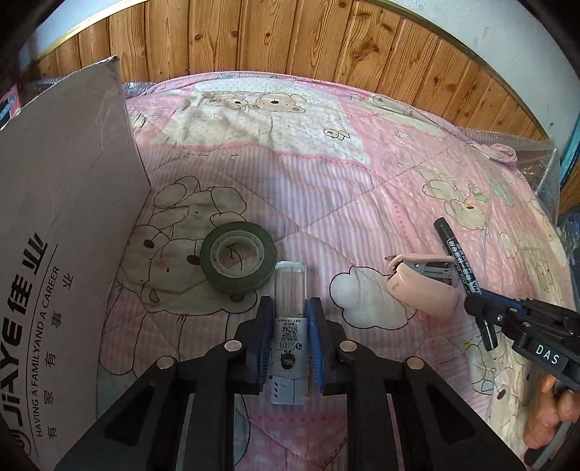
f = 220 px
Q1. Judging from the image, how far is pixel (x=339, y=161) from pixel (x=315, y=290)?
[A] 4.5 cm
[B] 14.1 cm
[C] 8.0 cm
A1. B

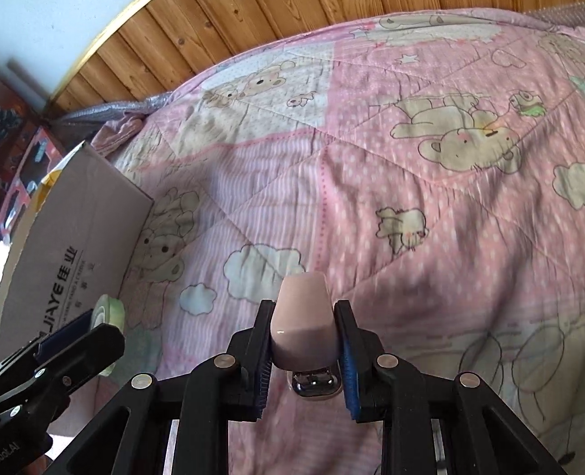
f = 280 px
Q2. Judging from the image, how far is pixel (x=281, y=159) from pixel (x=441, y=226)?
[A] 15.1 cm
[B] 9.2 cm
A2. A

